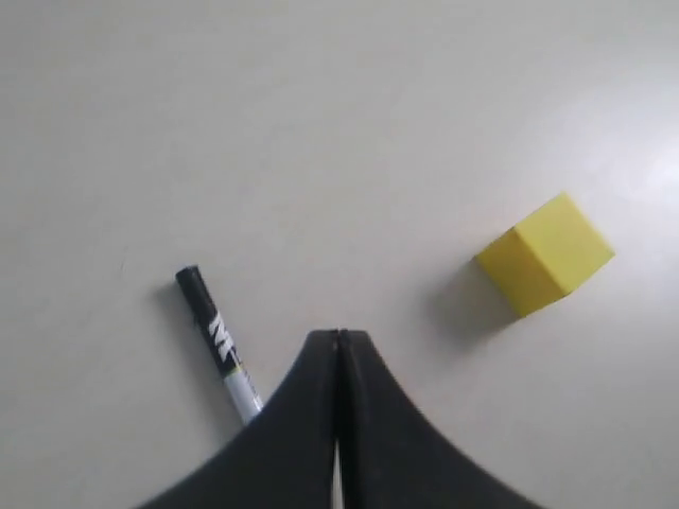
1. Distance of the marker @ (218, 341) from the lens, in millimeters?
It's roughly 350 mm from the lens.
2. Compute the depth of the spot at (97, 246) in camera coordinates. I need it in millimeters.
Approximately 364 mm.
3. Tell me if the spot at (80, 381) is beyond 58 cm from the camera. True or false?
false
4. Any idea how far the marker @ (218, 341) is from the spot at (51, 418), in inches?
Around 4.1 in, point to point.
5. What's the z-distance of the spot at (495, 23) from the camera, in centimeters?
It's 57.6 cm away.
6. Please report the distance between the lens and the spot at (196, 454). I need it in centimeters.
The depth is 32.2 cm.
